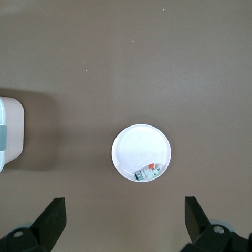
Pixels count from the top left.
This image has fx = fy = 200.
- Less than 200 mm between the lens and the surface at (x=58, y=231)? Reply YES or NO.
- YES
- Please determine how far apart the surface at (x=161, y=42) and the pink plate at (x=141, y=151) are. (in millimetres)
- roughly 342 mm
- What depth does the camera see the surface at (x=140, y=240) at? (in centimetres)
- roughly 67.9 cm
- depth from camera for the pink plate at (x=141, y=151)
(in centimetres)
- roughly 64.3 cm
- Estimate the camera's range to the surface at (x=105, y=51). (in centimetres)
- roughly 62.4 cm
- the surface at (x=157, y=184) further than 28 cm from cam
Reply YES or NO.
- YES
